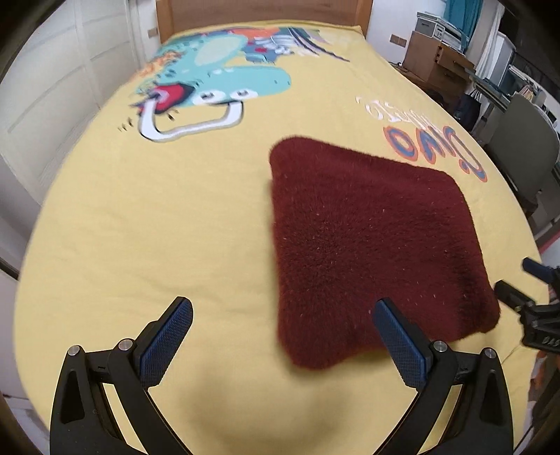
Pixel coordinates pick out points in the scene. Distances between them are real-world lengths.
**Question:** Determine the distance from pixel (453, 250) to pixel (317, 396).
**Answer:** 0.211 m

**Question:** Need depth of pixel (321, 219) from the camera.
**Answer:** 0.186 m

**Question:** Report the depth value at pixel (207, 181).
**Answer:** 0.296 m

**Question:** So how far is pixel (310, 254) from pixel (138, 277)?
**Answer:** 0.213 m

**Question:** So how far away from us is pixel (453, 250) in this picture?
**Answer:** 0.178 m

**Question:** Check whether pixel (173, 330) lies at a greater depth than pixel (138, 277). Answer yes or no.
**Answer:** no

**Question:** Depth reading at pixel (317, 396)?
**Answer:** 0.174 m

